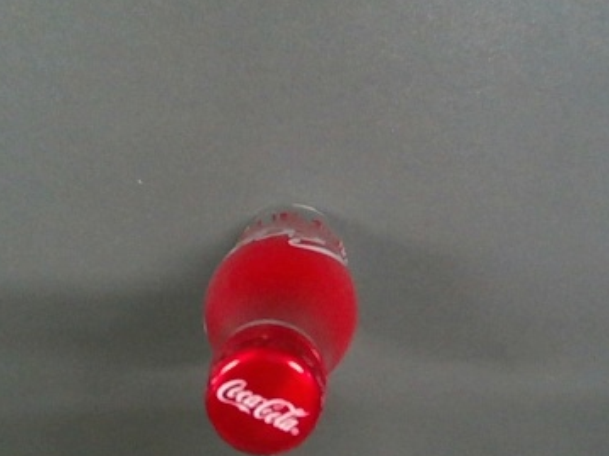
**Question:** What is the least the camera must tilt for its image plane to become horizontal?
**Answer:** Around 8 degrees

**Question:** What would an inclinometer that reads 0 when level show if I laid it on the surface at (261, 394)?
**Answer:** Around 3 degrees

